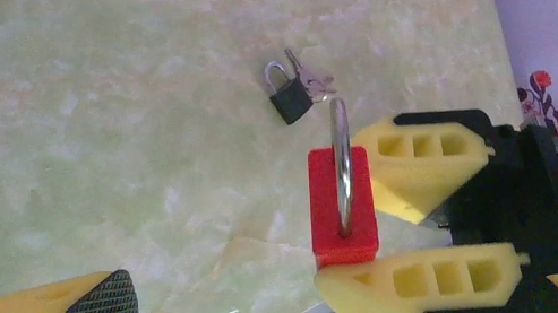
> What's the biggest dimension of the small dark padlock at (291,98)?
around 2.0 in
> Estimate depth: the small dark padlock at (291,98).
around 14.4 in
